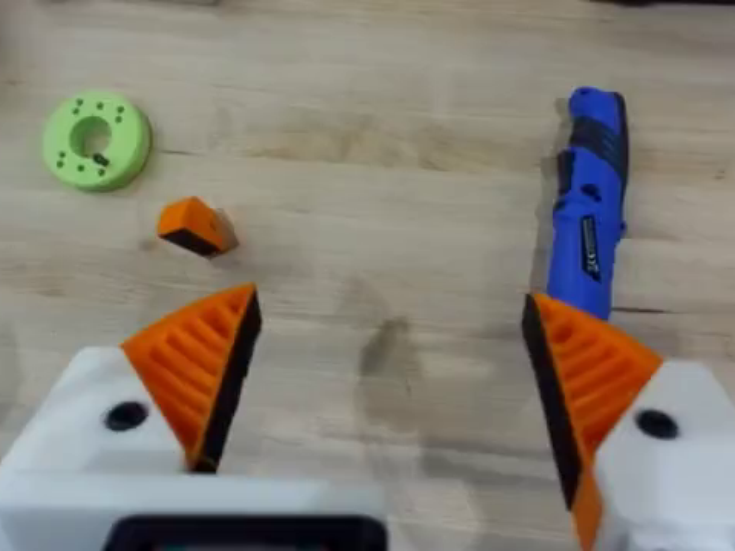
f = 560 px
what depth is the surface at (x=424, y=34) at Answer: 49.1 centimetres
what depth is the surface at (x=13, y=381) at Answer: 47.8 centimetres
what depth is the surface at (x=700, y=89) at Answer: 46.2 centimetres
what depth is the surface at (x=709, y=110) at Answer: 45.9 centimetres
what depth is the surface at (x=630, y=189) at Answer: 45.6 centimetres
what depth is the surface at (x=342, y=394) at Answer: 45.2 centimetres
